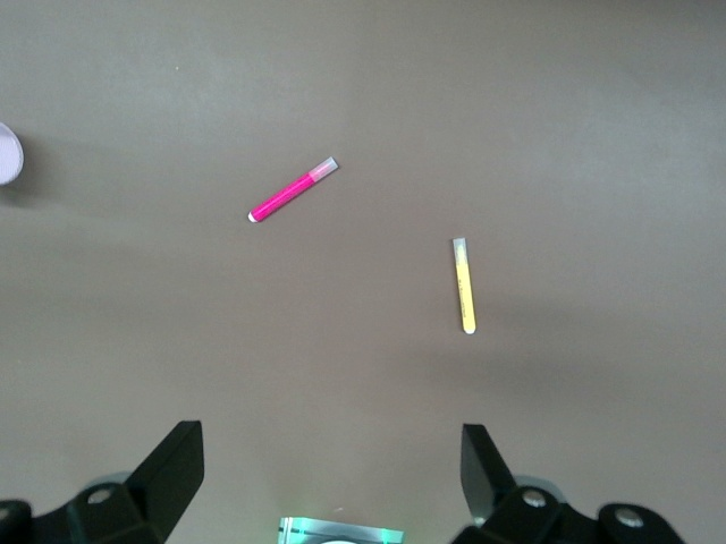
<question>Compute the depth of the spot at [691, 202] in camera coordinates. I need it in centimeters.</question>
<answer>I'd say 57.0 centimeters.</answer>
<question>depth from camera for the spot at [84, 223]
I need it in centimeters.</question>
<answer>58.1 centimeters from the camera.</answer>
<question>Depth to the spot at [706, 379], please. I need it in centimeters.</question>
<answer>Somewhere near 62.7 centimeters.</answer>
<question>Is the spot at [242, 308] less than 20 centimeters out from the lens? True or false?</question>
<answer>false</answer>
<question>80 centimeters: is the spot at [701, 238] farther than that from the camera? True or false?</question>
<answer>false</answer>
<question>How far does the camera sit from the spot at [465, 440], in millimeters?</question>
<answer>It's 143 millimeters away.</answer>
